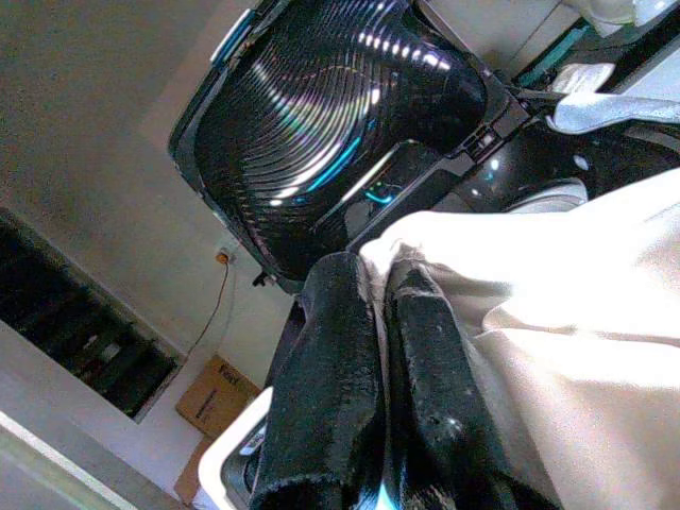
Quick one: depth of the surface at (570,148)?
0.503 metres
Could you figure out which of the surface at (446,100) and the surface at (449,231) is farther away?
the surface at (446,100)
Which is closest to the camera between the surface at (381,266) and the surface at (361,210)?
the surface at (381,266)
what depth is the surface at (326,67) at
0.652 metres
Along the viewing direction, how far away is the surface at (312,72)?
0.662 metres
